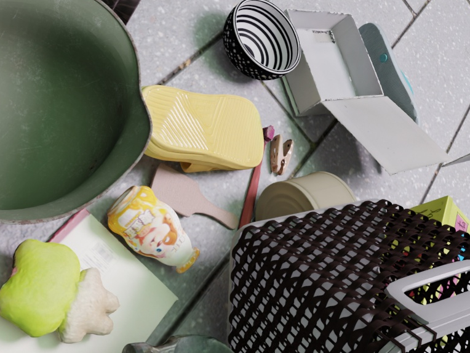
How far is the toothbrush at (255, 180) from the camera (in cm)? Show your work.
Edge pixels: (270, 125), (243, 225)
Physical size across the view ≈ 14.3 cm
Apparent size = √((270 - 243)² + (225 - 125)²) = 104 px
Focal length ≈ 560 px
Depth = focal length · physical size / apparent size = 560 · 14.3 / 104 = 77.0 cm
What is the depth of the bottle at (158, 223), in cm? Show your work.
Edge pixels: (118, 198), (191, 266)
Physical size across the view ≈ 11.2 cm
Apparent size = √((191 - 118)² + (266 - 198)²) = 100 px
Depth = focal length · physical size / apparent size = 560 · 11.2 / 100 = 62.7 cm
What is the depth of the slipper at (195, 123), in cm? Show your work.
Edge pixels: (145, 149), (263, 149)
Physical size across the view ≈ 14.7 cm
Apparent size = 263 - 145 = 118 px
Depth = focal length · physical size / apparent size = 560 · 14.7 / 118 = 69.8 cm
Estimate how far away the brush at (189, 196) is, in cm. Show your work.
Edge pixels: (156, 168), (235, 229)
Physical size across the view ≈ 12.5 cm
Apparent size = √((235 - 156)² + (229 - 168)²) = 100 px
Depth = focal length · physical size / apparent size = 560 · 12.5 / 100 = 70.0 cm
